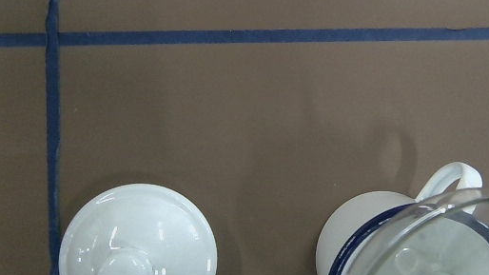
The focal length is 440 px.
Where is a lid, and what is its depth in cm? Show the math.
Pixel: (137, 260)
Edge pixels: (59, 261), (216, 261)
Span in the image = 216 - 59 = 157 px
True span ≈ 10.5 cm
Depth = focal length * true span / span in the image = 440 * 10.5 / 157 = 29.4 cm
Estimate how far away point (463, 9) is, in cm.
34.3
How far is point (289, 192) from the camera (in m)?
0.331
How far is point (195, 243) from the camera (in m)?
0.307
